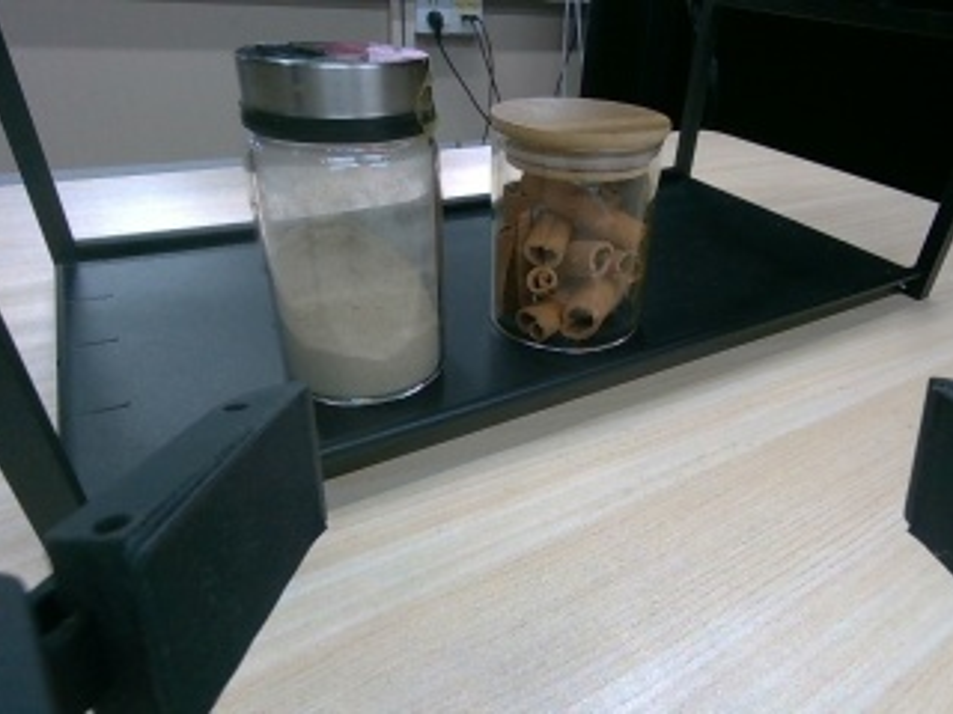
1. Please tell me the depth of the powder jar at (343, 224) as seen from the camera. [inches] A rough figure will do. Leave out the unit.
9
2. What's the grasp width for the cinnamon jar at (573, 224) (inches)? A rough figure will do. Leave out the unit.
3
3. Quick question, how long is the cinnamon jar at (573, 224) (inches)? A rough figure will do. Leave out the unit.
5
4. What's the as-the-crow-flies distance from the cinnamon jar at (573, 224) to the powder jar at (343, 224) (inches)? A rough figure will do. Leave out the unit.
4
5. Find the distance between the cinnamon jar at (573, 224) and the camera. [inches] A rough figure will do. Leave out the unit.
12
